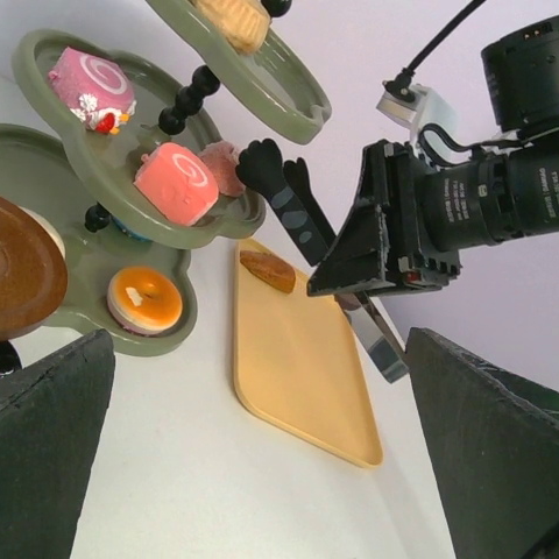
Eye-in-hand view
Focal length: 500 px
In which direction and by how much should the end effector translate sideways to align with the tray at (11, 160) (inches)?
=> left 9.6 in
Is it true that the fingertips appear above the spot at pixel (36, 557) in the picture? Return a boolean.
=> true
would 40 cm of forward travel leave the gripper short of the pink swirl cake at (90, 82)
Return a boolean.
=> false
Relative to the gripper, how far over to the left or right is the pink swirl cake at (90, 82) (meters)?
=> left 0.122 m
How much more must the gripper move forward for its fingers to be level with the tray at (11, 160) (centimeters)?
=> around 31.6 cm
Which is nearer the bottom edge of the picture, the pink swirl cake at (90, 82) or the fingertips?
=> the fingertips
